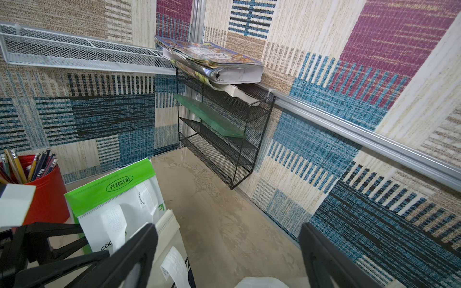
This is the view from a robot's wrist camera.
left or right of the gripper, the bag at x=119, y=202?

left

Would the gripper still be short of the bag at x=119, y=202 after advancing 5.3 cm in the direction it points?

yes

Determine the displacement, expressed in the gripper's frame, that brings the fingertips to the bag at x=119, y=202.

16.9 cm to the left; 10.0 cm down; 12.0 cm forward

